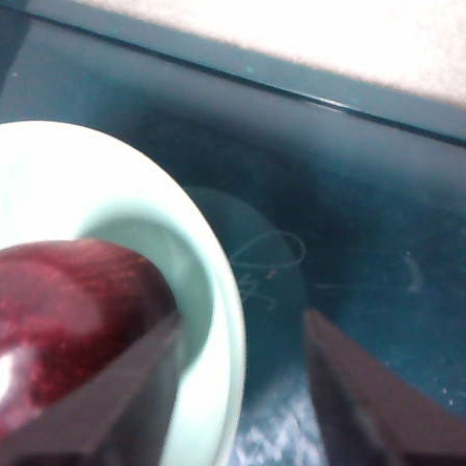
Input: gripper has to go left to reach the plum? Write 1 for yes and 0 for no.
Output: 1
